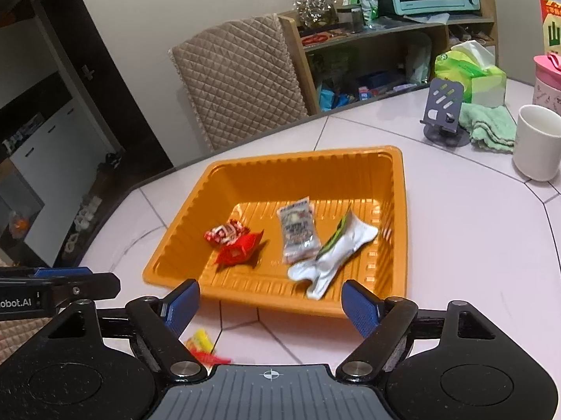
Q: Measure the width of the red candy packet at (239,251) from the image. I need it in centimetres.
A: 2.9 centimetres
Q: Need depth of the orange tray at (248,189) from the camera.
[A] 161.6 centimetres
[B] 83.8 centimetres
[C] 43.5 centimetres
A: C
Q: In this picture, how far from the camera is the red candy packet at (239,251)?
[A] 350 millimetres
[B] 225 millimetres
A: A
